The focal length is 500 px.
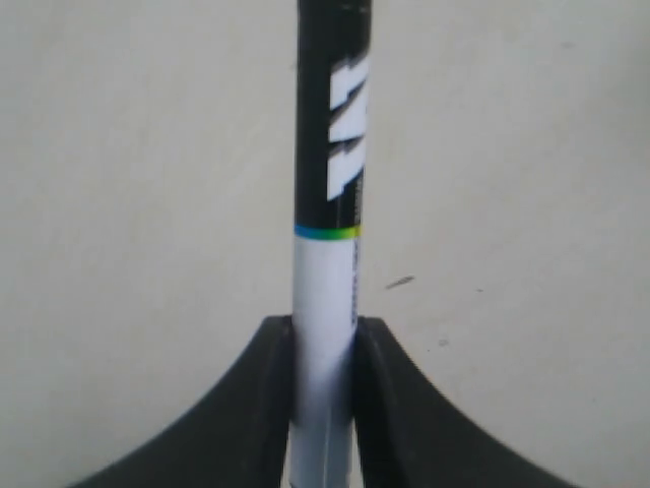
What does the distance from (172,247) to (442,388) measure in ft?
0.48

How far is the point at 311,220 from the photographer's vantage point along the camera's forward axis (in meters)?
0.10

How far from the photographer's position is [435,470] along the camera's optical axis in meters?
0.06

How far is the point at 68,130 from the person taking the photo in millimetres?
259

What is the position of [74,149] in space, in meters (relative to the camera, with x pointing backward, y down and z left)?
(-0.260, -0.037, 0.128)

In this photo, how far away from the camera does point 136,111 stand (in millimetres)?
246

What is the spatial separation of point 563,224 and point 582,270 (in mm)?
20

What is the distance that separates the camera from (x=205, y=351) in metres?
0.26

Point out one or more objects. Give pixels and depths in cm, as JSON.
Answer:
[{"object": "marker", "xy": [327, 204], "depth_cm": 9.7}]

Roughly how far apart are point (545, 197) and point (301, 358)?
0.14 m

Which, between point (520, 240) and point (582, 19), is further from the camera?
point (520, 240)

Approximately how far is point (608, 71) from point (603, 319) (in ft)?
0.31

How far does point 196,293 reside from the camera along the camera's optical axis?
0.840ft

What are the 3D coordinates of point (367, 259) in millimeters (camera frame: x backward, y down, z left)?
(-226, 17, -20)

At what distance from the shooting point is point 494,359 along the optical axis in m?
0.22

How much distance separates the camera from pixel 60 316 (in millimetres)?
284

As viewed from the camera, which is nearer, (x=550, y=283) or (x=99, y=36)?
(x=550, y=283)

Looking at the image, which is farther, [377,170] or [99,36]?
[99,36]
